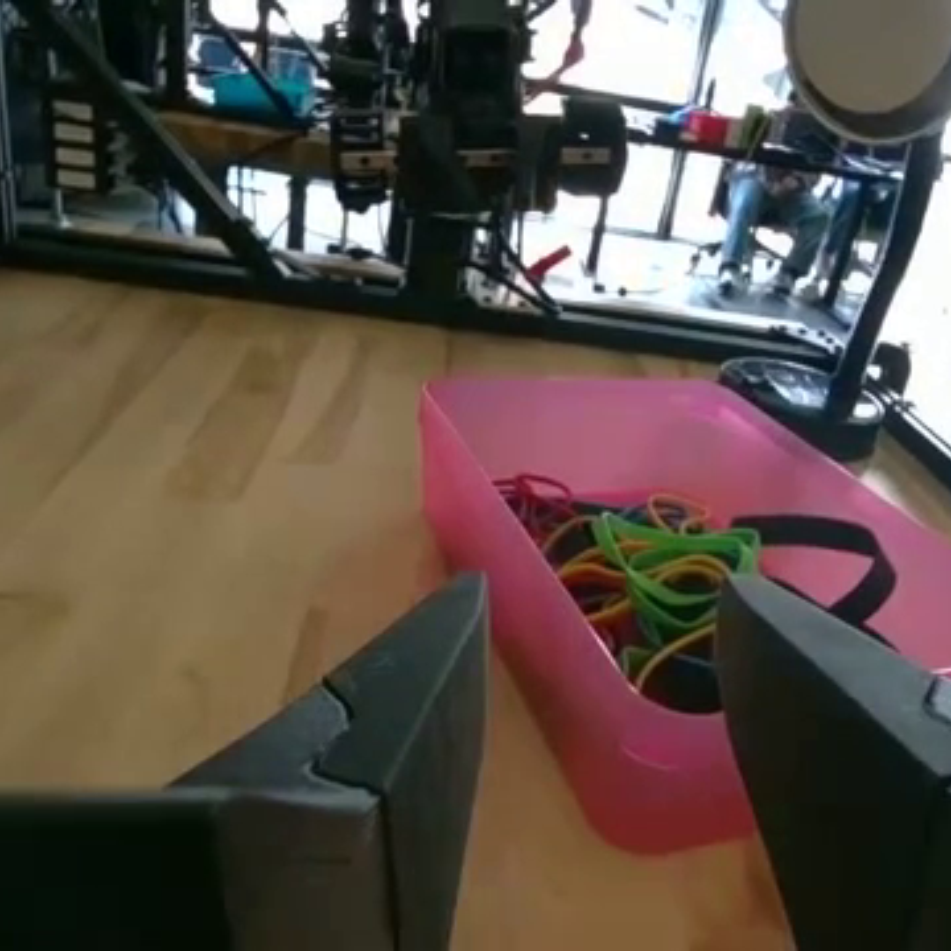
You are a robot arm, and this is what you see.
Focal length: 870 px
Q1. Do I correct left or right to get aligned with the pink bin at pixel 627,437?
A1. right

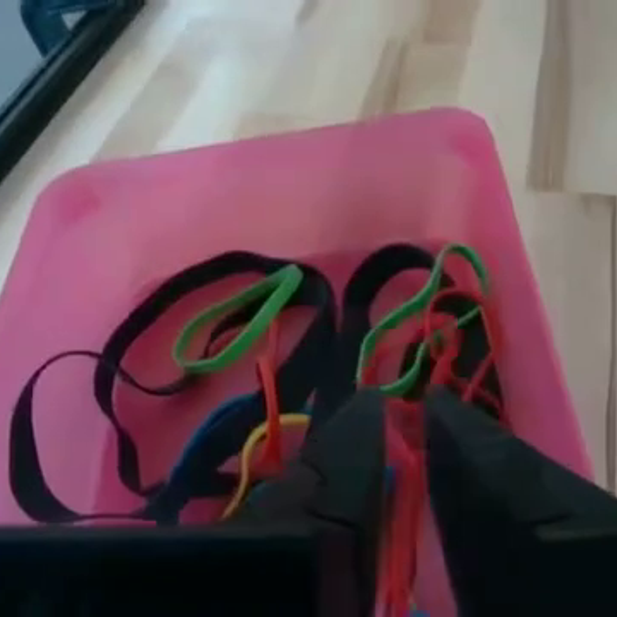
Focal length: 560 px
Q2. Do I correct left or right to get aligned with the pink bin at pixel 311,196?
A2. left

